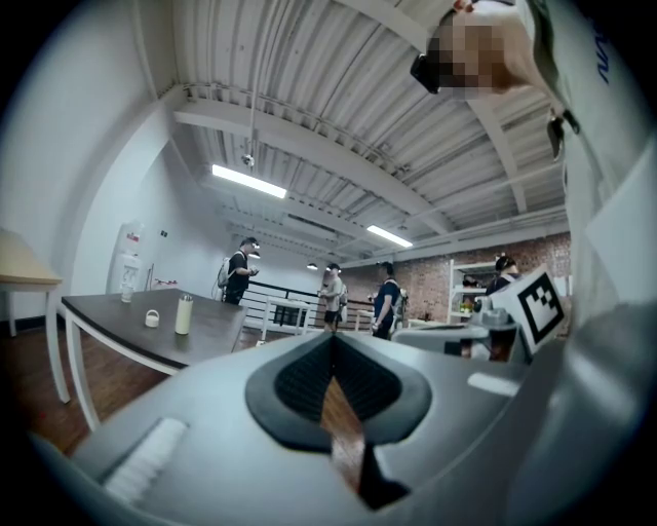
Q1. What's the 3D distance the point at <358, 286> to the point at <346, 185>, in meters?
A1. approx. 3.852 meters

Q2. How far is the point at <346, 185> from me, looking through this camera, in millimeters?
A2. approx. 2618 millimeters

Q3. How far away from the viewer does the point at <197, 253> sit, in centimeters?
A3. approx. 353.2 centimeters

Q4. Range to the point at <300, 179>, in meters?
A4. approx. 2.661 meters

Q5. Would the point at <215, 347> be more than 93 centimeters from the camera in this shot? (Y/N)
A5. N

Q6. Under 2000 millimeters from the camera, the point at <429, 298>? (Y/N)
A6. N

